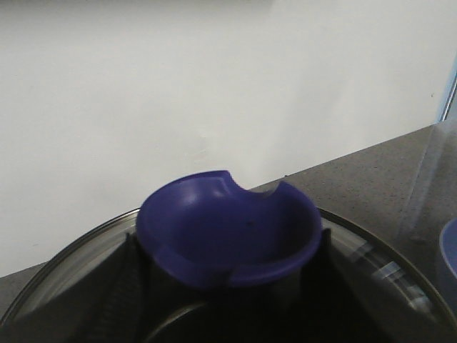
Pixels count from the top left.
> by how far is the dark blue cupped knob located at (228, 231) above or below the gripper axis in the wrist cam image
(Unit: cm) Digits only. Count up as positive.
0.8
